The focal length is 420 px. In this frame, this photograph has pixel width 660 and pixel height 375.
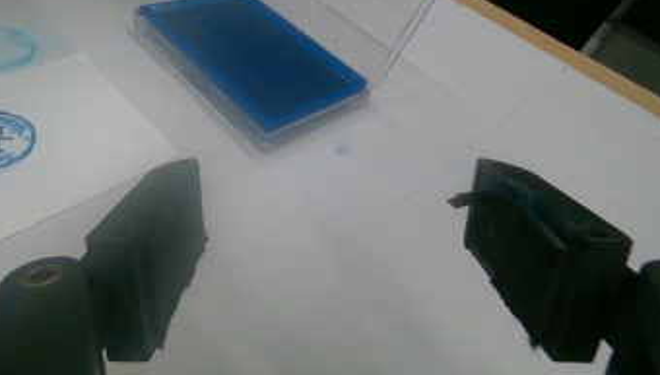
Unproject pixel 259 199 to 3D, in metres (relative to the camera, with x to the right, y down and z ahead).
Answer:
(-0.035, 0.006, 0.204)

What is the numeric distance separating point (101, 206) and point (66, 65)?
108mm

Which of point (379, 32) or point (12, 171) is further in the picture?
point (379, 32)

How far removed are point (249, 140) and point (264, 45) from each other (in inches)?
3.01

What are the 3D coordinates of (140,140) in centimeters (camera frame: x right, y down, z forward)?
(-9.7, -2.4, 20.8)

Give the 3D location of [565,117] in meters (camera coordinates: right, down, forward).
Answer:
(0.177, -0.053, 0.328)

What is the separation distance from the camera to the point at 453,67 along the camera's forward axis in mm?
338

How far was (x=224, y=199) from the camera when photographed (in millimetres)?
199

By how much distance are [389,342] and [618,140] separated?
26.0cm

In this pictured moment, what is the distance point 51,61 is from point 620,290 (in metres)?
0.276

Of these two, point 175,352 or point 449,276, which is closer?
point 175,352

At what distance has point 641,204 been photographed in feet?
0.917

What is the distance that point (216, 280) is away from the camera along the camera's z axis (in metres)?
0.172

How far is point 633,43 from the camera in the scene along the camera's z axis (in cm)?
142.9

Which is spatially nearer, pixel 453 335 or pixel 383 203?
pixel 453 335

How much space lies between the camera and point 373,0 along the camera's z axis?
0.267 metres

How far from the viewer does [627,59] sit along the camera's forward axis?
4.796 ft

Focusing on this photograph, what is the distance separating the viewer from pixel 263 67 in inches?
9.87

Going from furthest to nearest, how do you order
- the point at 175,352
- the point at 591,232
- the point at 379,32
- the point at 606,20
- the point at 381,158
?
the point at 606,20 → the point at 379,32 → the point at 381,158 → the point at 175,352 → the point at 591,232

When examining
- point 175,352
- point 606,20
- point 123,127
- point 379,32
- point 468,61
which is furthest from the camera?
point 606,20

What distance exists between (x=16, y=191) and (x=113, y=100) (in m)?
0.072

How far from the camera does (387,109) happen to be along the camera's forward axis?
0.278 m

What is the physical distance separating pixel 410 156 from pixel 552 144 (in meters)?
0.116
